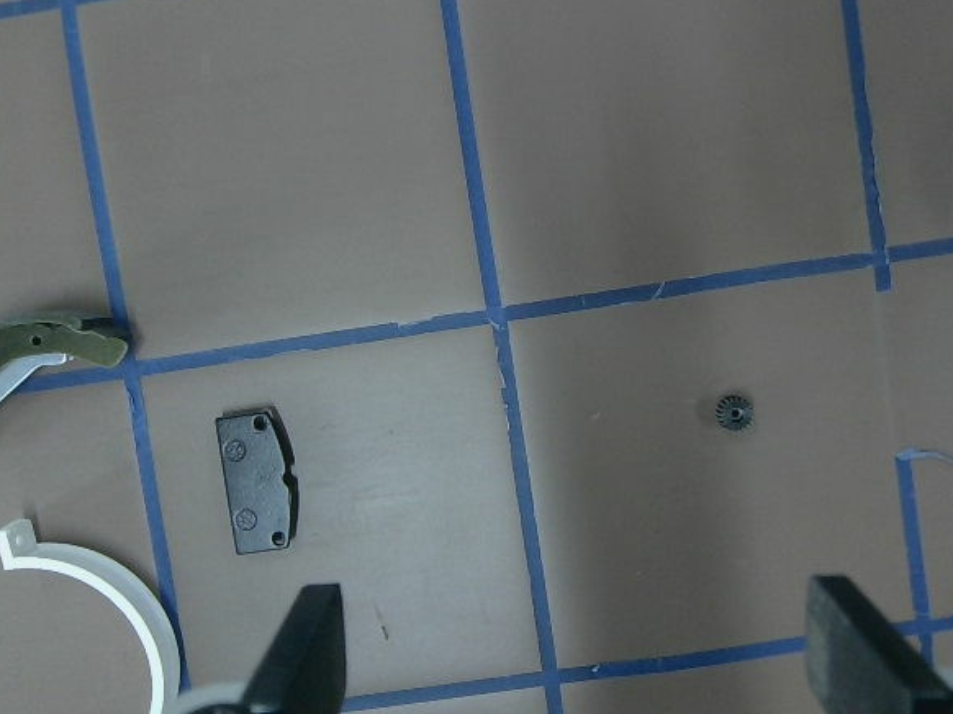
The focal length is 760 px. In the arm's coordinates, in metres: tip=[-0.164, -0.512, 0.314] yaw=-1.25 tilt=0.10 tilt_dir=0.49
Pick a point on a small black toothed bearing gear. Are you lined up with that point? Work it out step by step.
Small black toothed bearing gear: pixel (732, 406)
Going straight down, the gripper lands at: (543, 407)
Offset right in the image ~ 0.119 m
Offset up in the image ~ -0.001 m
Image right, in the arm's axes = (cos(yaw), sin(yaw)) = (cos(-1.25), sin(-1.25)) = (0.315, -0.949)
Image up, in the arm's axes = (-sin(yaw), cos(yaw)) = (0.949, 0.315)
Move = offset right * image right + offset up * image up = 0.119 * (0.315, -0.949) + (-0.001) * (0.949, 0.315) = (0.037, -0.113) m
Target = tip + move = (-0.164, -0.512) + (0.037, -0.113) = (-0.127, -0.625) m
Length of the move = sqrt(0.037**2 + (-0.113)**2) = 0.119 m
Lined up (within 0.02 m)? 0.119 >= 0.02, so no
